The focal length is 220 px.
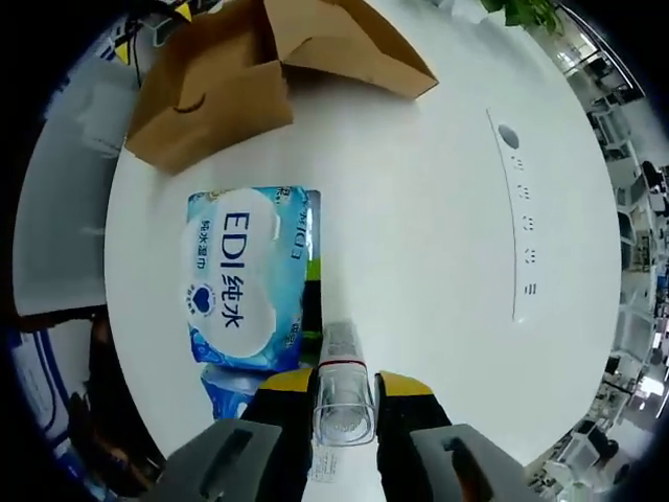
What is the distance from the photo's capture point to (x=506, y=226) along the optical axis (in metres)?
0.21

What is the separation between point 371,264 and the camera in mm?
198

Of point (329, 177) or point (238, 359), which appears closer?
point (238, 359)

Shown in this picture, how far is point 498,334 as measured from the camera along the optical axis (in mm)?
211

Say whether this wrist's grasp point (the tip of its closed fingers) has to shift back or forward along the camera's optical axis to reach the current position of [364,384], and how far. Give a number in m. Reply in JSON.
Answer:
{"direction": "back", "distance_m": 0.033}

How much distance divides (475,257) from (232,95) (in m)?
0.27

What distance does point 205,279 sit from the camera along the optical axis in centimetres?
12.3

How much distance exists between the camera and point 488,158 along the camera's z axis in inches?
8.02

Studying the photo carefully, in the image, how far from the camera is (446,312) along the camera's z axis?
0.671 ft

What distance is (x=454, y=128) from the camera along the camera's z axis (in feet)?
0.66

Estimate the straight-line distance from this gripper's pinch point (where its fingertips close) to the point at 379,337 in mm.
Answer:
76

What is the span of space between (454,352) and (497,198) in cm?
18.4

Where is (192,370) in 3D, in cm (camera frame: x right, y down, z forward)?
(-17.4, 11.5, 18.8)

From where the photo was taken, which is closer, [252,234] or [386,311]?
[252,234]

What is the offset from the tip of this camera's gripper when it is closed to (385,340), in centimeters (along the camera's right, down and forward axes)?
(2.6, 1.2, 7.3)

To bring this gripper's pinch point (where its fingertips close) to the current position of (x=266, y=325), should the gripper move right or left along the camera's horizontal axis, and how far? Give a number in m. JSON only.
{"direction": "left", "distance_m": 0.061}

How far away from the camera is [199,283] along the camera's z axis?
12.3cm

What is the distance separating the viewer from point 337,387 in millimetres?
89

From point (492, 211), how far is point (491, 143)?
98 mm

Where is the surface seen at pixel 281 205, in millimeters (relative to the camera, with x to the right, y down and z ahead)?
(-43, -43, 139)

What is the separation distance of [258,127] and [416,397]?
0.24 metres

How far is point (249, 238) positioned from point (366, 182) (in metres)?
0.12

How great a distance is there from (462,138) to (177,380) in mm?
450

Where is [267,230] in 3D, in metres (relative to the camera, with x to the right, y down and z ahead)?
(-0.049, -0.024, 0.130)

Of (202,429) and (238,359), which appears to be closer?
(238,359)
